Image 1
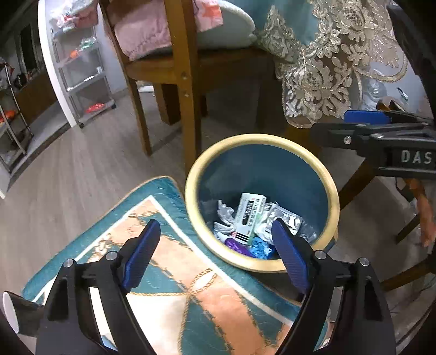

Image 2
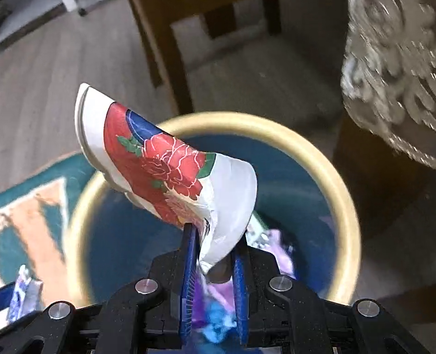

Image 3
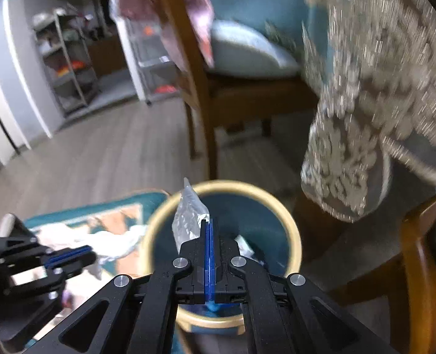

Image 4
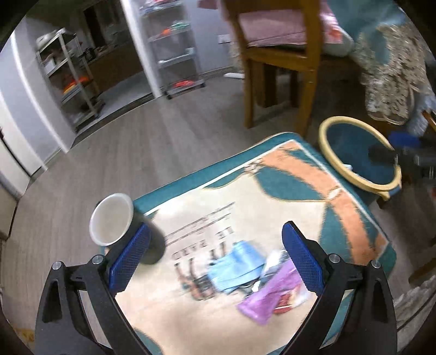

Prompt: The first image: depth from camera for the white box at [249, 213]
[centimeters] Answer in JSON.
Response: {"result_cm": 40.7}

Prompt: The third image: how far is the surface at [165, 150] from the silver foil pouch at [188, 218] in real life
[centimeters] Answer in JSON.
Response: {"result_cm": 79.5}

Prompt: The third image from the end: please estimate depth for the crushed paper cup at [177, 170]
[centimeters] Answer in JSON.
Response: {"result_cm": 8.5}

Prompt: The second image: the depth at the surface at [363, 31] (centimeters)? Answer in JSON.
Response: {"result_cm": 15.4}

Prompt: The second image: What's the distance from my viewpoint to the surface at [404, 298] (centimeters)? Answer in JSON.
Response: {"result_cm": 38.1}

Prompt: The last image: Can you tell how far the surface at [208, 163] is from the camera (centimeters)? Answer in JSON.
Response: {"result_cm": 71.5}

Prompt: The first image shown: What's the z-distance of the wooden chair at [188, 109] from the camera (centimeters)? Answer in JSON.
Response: {"result_cm": 34.0}

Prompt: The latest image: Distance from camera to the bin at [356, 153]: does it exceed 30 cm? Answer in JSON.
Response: {"result": true}

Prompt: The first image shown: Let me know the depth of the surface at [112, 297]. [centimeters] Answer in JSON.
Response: {"result_cm": 4.6}

